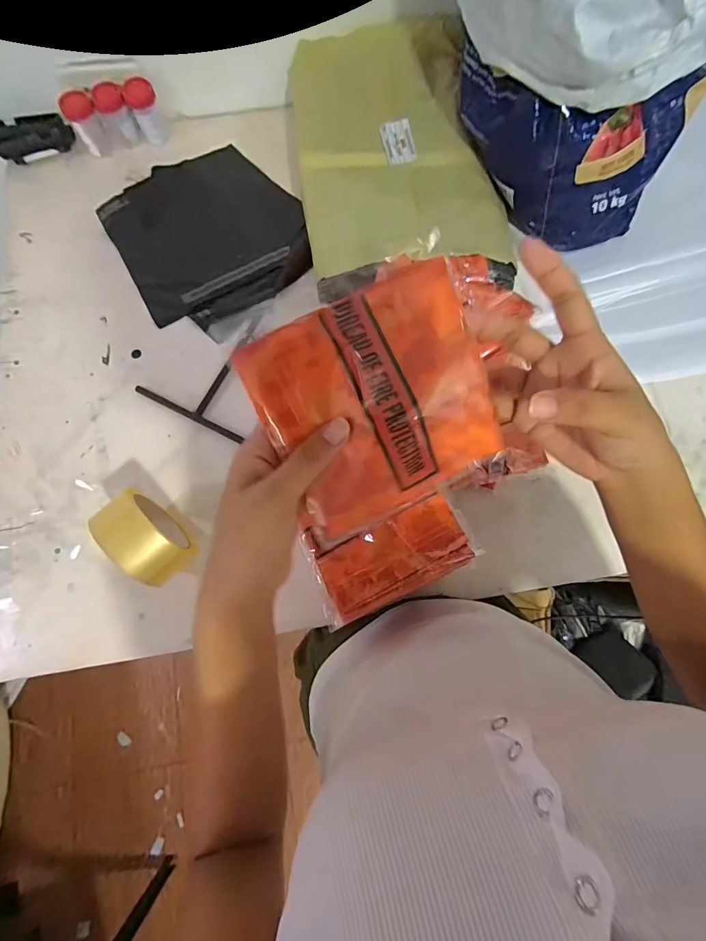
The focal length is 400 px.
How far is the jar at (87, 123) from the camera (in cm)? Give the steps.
Edges: (70, 90), (98, 156)
Real span ≈ 10.6 cm
Apparent span = √((98 - 70)² + (156 - 90)²) = 72 px
Depth = focal length × real span / apparent span = 400 × 10.6 / 72 = 58.9 cm
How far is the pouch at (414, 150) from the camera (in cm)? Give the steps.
Edges: (365, 26), (407, 253)
Real span ≈ 31.0 cm
Apparent span = √((407 - 365)² + (253 - 26)²) = 231 px
Depth = focal length × real span / apparent span = 400 × 31.0 / 231 = 53.7 cm
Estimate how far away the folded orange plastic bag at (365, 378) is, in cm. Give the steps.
Edges: (273, 448), (480, 354)
Real span ≈ 12.7 cm
Apparent span = √((480 - 273)² + (448 - 354)²) = 227 px
Depth = focal length × real span / apparent span = 400 × 12.7 / 227 = 22.4 cm
